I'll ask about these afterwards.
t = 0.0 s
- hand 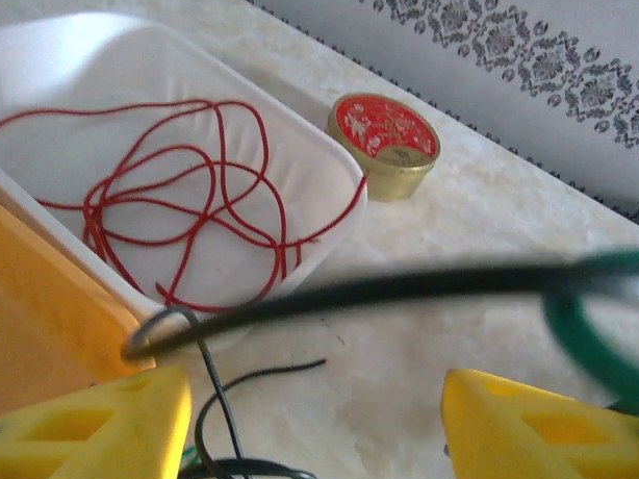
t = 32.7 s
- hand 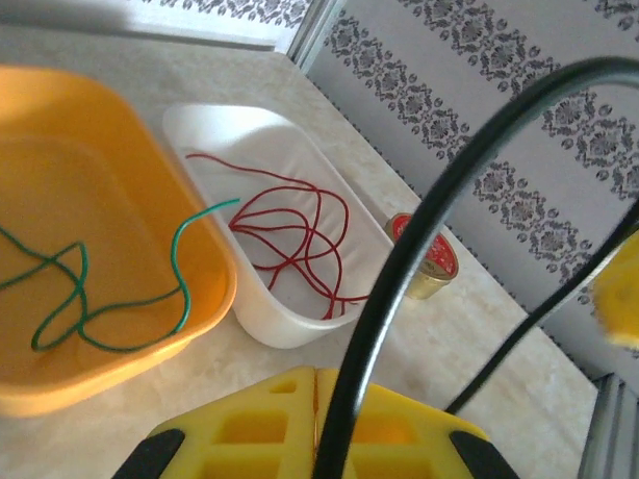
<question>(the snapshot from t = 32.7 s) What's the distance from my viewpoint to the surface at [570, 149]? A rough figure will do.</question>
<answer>0.55m.</answer>
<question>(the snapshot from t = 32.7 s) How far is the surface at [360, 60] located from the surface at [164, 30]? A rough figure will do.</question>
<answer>0.32m.</answer>
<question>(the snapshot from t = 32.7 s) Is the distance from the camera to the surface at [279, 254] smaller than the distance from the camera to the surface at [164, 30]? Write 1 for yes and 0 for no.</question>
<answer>1</answer>
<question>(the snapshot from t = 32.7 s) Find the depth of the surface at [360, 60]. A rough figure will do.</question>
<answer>0.71m.</answer>
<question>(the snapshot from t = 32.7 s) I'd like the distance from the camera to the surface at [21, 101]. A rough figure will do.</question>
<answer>0.31m.</answer>
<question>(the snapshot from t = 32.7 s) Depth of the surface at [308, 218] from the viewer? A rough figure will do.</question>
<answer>0.44m.</answer>
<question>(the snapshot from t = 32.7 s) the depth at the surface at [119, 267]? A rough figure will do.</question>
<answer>0.30m.</answer>
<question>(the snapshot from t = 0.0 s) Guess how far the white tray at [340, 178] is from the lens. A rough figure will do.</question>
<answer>0.26m.</answer>
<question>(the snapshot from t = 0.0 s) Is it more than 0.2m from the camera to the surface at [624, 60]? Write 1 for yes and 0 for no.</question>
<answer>1</answer>
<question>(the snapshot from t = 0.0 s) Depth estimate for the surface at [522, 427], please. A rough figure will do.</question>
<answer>0.07m.</answer>
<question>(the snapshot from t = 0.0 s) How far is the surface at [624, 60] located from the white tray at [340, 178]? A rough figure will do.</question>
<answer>0.37m.</answer>
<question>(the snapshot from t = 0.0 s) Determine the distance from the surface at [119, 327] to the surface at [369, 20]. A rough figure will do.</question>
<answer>0.49m.</answer>
